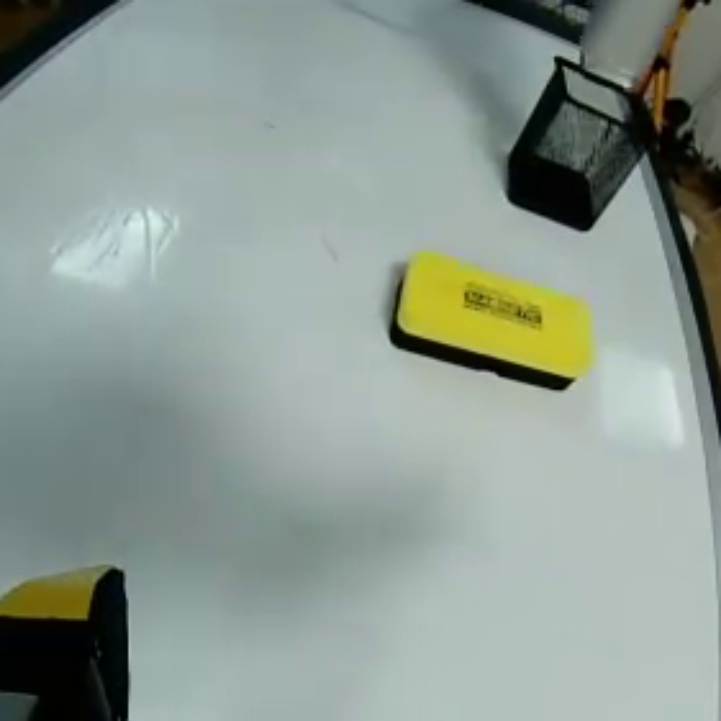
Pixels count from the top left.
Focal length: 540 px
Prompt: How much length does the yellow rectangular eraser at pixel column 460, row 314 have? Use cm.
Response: Probably 11.2 cm.

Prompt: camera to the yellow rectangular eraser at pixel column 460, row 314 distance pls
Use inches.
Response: 11.1 in.

